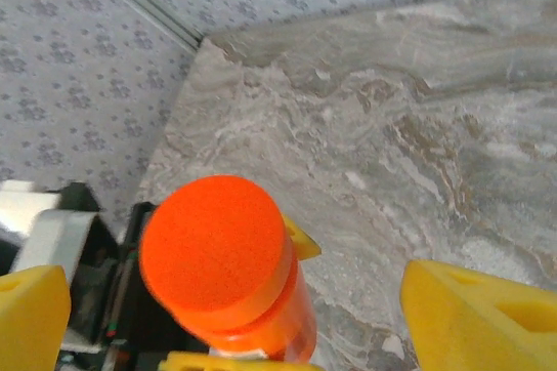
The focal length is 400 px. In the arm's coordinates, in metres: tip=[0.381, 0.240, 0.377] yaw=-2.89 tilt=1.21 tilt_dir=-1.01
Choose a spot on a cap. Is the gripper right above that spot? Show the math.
Cap: pixel (214, 253)
Going straight down, the gripper lands: below the image
Gap right in the image: about -0.023 m
Gap up in the image: about 0.017 m
Image right, in the arm's axes = (cos(yaw), sin(yaw)) = (cos(-2.89), sin(-2.89)) = (-0.969, -0.249)
Image up, in the arm's axes = (-sin(yaw), cos(yaw)) = (0.249, -0.969)
Move = gap right * image right + gap up * image up = -0.023 * (-0.969, -0.249) + 0.017 * (0.249, -0.969) = (0.027, -0.011) m
Goal = tip + move = (0.381, 0.240) + (0.027, -0.011) = (0.408, 0.229) m
Length of the move = sqrt(0.027^2 + (-0.011)^2) = 0.029 m
Lined up (within 0.02 m)? 0.029 >= 0.02, so no
